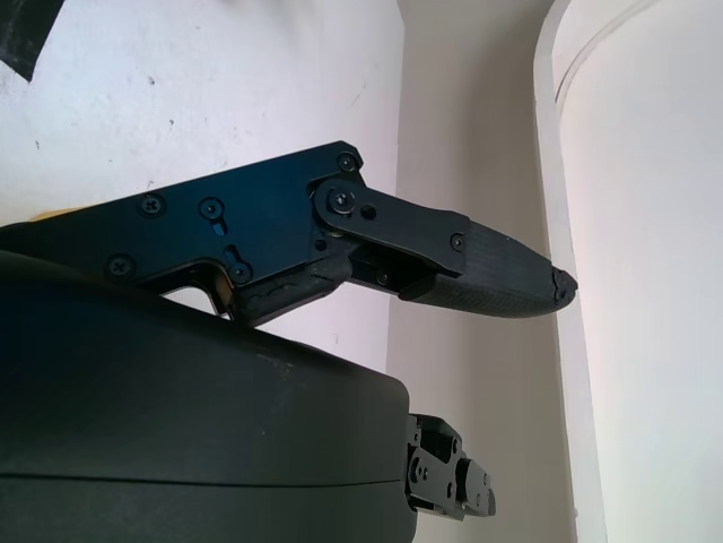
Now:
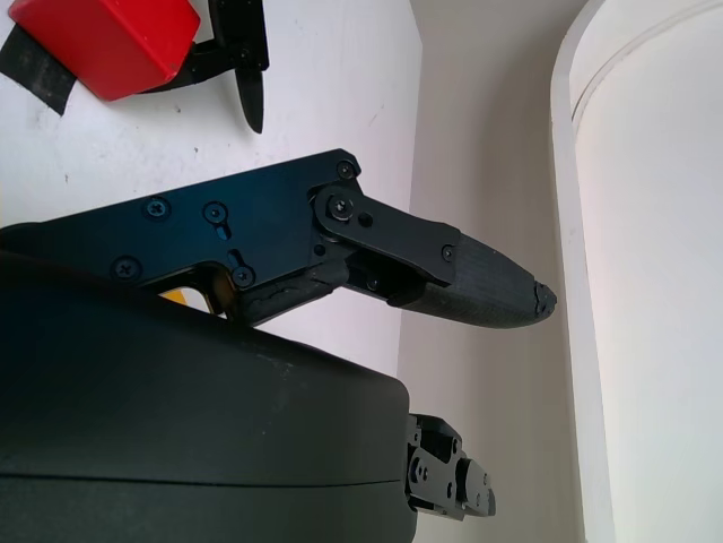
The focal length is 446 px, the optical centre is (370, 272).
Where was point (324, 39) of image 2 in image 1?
[302, 16]
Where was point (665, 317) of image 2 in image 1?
[648, 292]
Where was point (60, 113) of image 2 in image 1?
[28, 79]
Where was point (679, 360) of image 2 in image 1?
[662, 333]
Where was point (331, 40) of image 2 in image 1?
[309, 17]
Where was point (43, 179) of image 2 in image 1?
[13, 144]
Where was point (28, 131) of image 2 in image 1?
out of view
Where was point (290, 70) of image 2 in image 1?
[268, 46]
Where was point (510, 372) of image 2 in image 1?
[496, 349]
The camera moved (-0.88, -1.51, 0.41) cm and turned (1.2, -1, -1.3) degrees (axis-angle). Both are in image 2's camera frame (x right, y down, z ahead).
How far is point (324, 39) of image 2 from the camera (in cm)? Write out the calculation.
In image 1: (302, 16)
Lens distortion: small
Without the rotation = (302, 16) rotated by (-1.2, 1, 1.3) degrees = (316, 27)
Disparity in y = 27 − 39 = -12 px
Pixels from centre = 27 − 272 = -245 px
Depth = (focal length × move down − pixels from centre × move ahead) ÷ disparity = (446 × (-1.51) − (-245) × 0.41) ÷ (-12) = (-673.46 − (-100.45)) ÷ (-12) = -573.01 ÷ (-12) = 47.8 cm
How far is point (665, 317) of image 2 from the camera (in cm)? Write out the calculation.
In image 1: (648, 292)
Lens distortion: small
Without the rotation = (648, 292) rotated by (-1.2, 1, 1.3) degrees = (659, 308)
Disparity in y = 308 − 317 = -9 px, too small to triangulate
Depth ≈ 76.0 cm
